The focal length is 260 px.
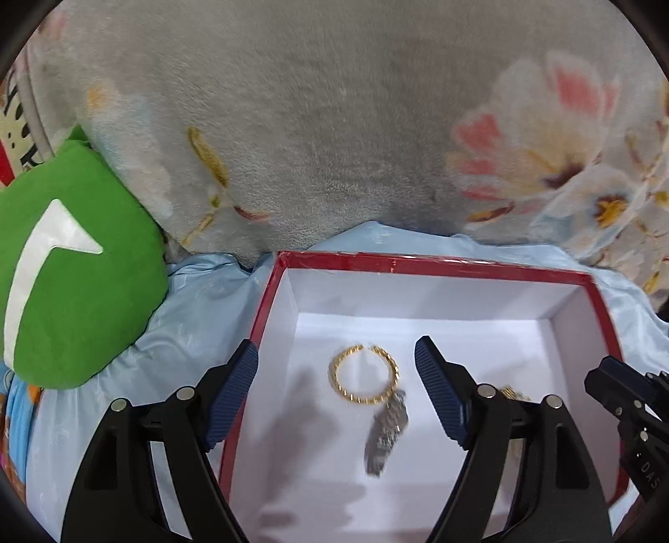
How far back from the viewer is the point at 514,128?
0.15m

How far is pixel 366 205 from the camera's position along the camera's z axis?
0.26 metres

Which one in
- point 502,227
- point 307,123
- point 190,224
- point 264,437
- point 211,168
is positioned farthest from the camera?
point 190,224

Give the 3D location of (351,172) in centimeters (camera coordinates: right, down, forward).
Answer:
(1.5, -8.9, 22.1)

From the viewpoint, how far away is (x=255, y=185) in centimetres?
22.9

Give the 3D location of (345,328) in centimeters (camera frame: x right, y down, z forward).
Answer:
(1.1, 5.7, 25.2)

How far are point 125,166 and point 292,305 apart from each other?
0.801 ft

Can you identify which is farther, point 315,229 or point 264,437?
point 315,229

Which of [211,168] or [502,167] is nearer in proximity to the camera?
[502,167]

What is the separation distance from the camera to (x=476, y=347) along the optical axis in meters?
0.23

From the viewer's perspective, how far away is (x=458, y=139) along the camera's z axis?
176 millimetres

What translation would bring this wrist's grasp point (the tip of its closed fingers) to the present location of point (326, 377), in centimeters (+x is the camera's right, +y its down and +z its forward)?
(-0.7, 6.2, 9.0)

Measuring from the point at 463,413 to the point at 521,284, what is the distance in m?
0.19

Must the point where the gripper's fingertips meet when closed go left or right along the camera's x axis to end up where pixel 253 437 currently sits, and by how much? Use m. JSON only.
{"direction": "left", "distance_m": 0.054}

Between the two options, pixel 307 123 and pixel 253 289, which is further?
pixel 253 289

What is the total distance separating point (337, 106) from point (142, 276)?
0.918 feet

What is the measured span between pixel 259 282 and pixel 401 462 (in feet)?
0.75

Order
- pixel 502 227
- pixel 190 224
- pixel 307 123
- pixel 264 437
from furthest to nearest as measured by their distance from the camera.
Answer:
pixel 190 224 > pixel 502 227 > pixel 307 123 > pixel 264 437

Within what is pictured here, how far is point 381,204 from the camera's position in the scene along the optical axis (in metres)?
0.25

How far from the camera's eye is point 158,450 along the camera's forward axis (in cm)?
16.0

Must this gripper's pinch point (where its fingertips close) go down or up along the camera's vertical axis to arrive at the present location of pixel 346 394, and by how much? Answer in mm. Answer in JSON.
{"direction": "down", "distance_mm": 74}

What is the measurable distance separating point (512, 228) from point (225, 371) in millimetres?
314

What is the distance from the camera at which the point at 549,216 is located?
22.3 centimetres

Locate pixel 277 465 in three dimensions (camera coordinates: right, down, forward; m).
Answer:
(-0.048, 0.163, 0.167)

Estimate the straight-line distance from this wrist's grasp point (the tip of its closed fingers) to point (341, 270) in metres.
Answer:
0.09

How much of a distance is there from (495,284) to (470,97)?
0.528 feet

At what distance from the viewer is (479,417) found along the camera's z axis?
62mm
